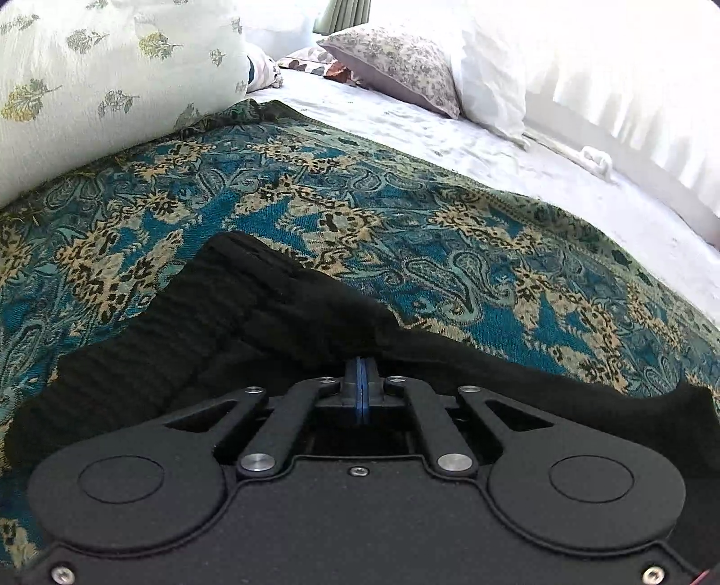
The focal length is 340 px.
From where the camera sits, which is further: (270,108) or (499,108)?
(499,108)

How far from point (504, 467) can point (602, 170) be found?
3.733 feet

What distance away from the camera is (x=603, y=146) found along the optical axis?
108.4 centimetres

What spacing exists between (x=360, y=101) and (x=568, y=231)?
52.2 cm

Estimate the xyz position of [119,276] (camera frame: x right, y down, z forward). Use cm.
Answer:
(-14.8, -0.5, 16.9)

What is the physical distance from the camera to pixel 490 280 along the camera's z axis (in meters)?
0.243

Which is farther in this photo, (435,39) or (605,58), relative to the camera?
(605,58)

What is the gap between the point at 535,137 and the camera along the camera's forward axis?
896 millimetres

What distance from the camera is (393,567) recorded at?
0.036 metres

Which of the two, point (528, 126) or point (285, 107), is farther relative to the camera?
point (528, 126)

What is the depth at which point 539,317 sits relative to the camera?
220 mm

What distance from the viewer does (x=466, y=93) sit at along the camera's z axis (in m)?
0.725

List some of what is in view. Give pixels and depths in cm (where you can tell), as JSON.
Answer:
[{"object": "large leaf-print pillow", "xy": [90, 81]}, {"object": "white sheet", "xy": [495, 149], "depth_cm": 59.2}, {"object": "teal patterned bedspread", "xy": [450, 252], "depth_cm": 25.9}, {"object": "white pillow", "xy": [491, 77], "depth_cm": 66.5}, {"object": "flowered pillow", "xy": [396, 59], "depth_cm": 72.7}]

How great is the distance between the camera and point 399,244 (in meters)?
0.252

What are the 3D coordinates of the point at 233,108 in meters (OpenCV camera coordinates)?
(-0.171, -0.240, 0.391)

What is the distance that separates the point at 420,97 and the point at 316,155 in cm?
55.6

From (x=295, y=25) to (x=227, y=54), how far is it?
109.3 centimetres

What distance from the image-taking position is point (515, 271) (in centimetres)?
25.9
